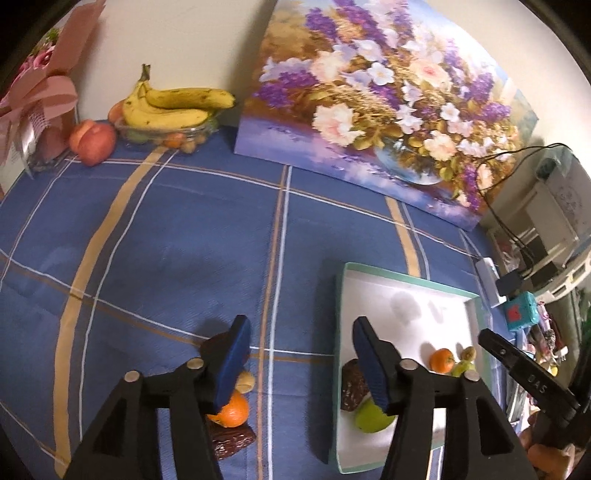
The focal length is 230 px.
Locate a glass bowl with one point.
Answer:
(159, 136)

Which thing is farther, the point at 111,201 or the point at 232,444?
the point at 111,201

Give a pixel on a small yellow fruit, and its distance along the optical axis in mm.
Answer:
[246, 382], 171 mm

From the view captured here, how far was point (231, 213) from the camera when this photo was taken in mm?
275

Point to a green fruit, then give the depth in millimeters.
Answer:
(369, 416), 170 millimeters

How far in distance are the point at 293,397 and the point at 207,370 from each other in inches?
6.09

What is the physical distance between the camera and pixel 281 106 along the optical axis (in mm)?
289

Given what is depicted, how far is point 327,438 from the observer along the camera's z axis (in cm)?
17.6

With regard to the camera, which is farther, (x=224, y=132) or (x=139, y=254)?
(x=224, y=132)

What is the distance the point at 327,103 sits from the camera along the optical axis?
11.29 inches

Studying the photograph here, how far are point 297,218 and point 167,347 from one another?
0.729ft

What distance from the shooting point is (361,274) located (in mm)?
271

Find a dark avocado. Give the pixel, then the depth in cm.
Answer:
[350, 384], 18.8 cm

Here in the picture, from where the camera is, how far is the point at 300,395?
7.63 inches

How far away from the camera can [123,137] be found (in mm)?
265

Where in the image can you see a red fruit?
[92,142]

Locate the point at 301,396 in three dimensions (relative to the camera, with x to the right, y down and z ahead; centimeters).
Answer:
(0.2, 13.4, 19.4)

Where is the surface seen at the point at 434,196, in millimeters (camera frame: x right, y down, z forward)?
(285, -134, 403)

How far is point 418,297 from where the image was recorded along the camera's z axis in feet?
0.98

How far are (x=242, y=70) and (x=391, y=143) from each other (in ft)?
0.97

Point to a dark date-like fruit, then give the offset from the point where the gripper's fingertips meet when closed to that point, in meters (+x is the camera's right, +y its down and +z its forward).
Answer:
[234,441], offset (-0.053, 0.115, 0.007)

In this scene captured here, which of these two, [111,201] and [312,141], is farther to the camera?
[312,141]

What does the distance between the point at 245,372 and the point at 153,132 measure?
371mm
